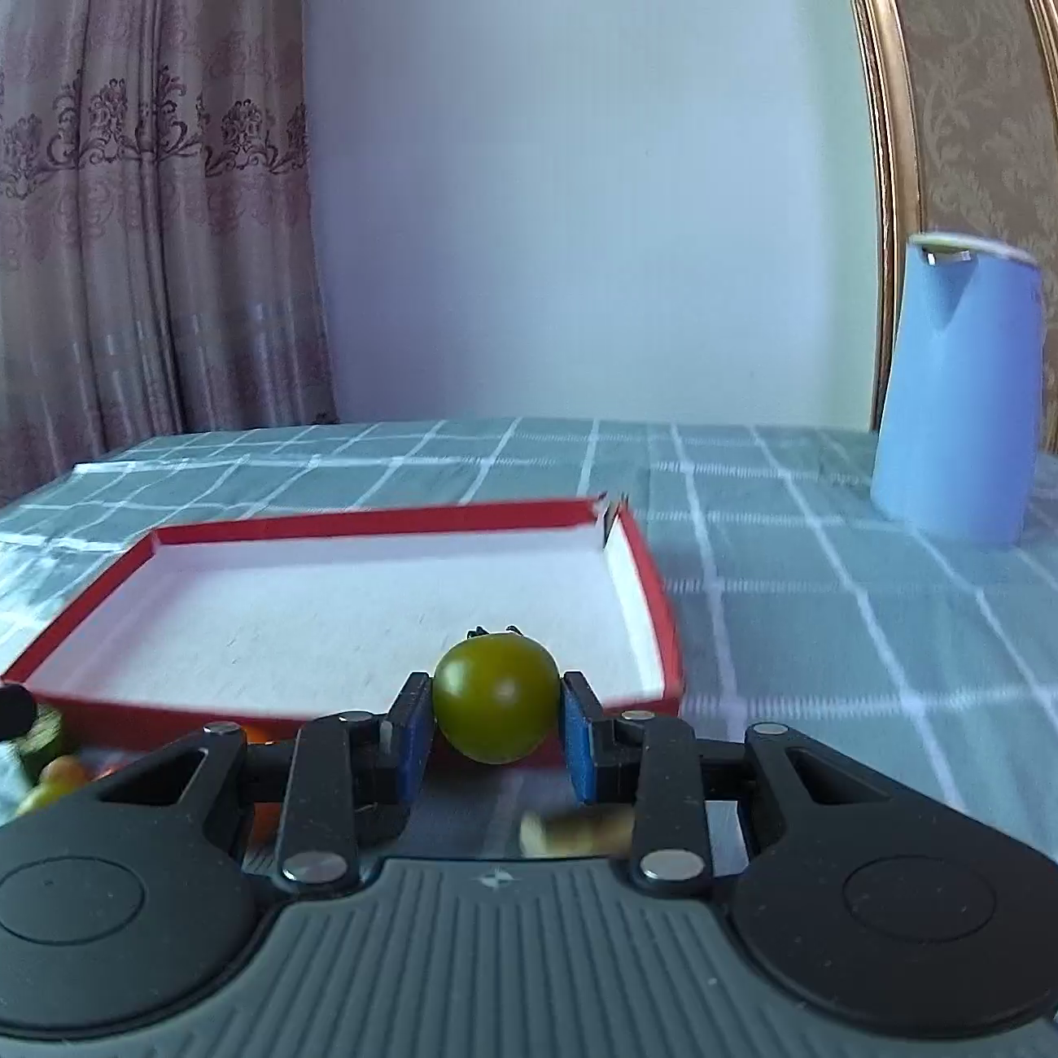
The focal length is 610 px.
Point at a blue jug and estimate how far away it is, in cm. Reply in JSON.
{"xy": [957, 391], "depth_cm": 34.6}
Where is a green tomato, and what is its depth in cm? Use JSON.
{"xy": [496, 695], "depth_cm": 13.0}
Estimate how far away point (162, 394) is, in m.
1.04
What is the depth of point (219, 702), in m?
0.27
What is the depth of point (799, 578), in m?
0.34
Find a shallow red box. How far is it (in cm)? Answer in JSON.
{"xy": [653, 587], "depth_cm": 28.7}
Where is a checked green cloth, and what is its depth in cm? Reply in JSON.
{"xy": [827, 570], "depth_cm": 35.1}
